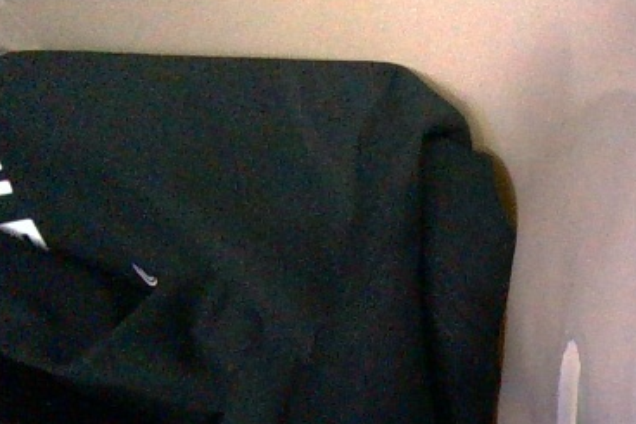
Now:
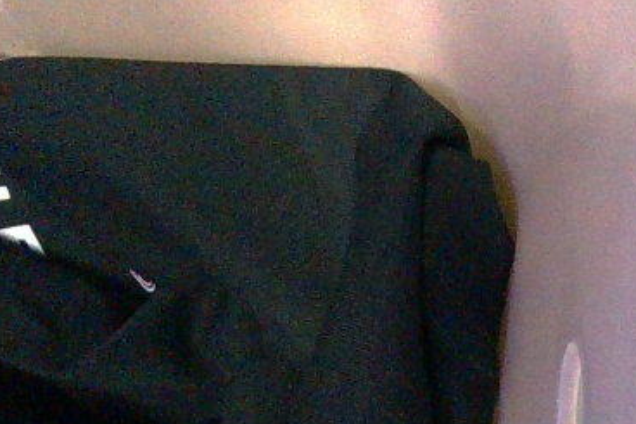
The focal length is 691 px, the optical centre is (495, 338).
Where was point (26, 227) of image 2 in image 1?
[29, 221]
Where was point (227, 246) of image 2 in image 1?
[231, 242]
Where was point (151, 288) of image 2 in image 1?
[153, 282]
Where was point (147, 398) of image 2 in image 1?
[153, 393]
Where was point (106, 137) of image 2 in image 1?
[111, 133]
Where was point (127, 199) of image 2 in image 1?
[132, 195]
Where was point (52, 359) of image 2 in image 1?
[58, 354]
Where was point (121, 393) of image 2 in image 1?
[127, 388]
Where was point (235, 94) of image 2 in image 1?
[240, 90]
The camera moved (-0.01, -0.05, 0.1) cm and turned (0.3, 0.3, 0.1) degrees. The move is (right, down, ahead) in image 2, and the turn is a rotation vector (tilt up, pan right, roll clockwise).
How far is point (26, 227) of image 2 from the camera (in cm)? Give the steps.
In image 1: (29, 221)
Lens distortion: small
With the camera's turn undone = (29, 221) rotated by (-0.3, -0.3, -0.1) degrees = (24, 225)
Shift in x = 24 − 26 = -2 px, too small to triangulate
Depth ≈ 22.6 cm
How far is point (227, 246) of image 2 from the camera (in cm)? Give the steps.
In image 1: (231, 242)
Lens distortion: small
With the camera's turn undone = (231, 242) rotated by (-0.3, -0.3, -0.1) degrees = (227, 246)
Shift in x = 227 − 227 = 0 px, too small to triangulate
Depth ≈ 20.3 cm
